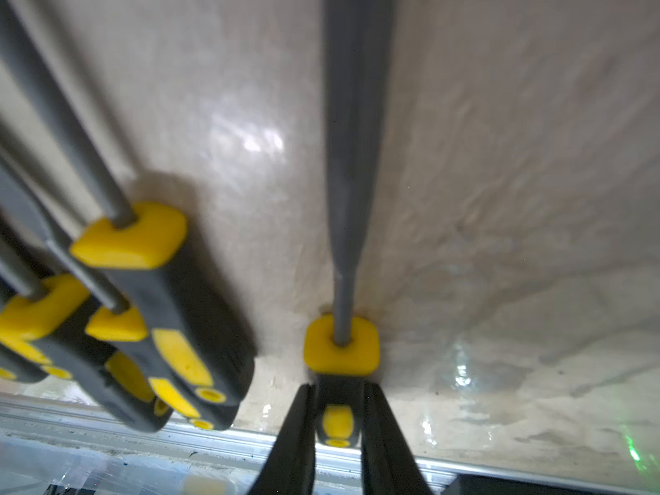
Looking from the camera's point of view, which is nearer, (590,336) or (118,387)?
(590,336)

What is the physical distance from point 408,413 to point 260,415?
0.233 ft

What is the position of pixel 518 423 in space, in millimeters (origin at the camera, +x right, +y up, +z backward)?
(67, -58, -96)

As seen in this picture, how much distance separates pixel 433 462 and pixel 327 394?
10.7cm

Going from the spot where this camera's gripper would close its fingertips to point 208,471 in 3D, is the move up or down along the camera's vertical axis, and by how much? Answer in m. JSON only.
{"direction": "down", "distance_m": 0.116}

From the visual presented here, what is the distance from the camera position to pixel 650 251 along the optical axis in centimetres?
4.4

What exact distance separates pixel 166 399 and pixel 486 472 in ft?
0.506

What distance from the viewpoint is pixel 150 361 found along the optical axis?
0.246ft

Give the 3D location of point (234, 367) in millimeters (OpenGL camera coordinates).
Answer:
(-25, -30, -75)

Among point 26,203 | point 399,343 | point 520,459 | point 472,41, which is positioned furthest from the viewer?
point 520,459

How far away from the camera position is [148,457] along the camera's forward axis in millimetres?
219

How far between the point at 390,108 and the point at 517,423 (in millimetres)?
113

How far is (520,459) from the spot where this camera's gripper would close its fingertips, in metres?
0.093

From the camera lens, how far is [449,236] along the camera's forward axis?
0.159ft

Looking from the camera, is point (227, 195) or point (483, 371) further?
point (483, 371)

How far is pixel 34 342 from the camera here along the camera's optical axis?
0.067 meters

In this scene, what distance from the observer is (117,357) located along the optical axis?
0.263 ft

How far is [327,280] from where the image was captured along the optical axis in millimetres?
61

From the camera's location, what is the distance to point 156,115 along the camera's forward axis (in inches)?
1.67

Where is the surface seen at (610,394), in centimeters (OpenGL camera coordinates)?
(7.8, -3.8, -7.5)

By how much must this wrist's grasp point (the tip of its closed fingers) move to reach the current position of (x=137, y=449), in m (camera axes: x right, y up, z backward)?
(-0.148, -0.091, -0.119)

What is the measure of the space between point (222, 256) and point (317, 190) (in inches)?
1.10

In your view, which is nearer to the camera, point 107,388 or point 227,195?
point 227,195

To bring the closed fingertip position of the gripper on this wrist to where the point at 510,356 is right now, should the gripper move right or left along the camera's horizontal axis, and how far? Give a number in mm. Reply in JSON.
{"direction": "right", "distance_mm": 42}

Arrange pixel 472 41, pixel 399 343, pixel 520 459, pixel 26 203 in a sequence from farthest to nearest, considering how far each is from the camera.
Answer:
pixel 520 459, pixel 399 343, pixel 26 203, pixel 472 41

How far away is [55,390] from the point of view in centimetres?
15.6
